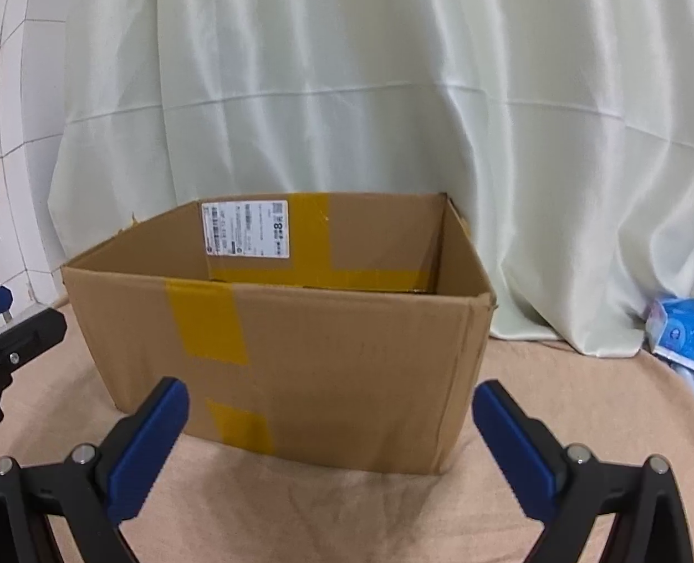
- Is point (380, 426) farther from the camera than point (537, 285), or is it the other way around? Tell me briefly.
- Point (537, 285), I'd say.
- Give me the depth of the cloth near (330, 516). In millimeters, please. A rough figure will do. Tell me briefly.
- Roughly 203 mm.
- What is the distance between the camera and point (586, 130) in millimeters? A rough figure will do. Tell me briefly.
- 257 mm from the camera.
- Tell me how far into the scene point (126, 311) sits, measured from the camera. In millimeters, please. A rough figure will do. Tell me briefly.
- It's about 207 mm away.
